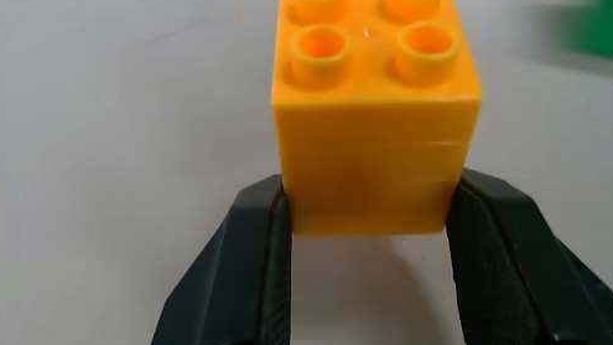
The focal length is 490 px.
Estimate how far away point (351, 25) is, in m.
0.086
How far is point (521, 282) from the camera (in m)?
0.063
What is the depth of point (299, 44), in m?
0.078
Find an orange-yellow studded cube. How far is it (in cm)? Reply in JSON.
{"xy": [377, 89], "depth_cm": 7.5}
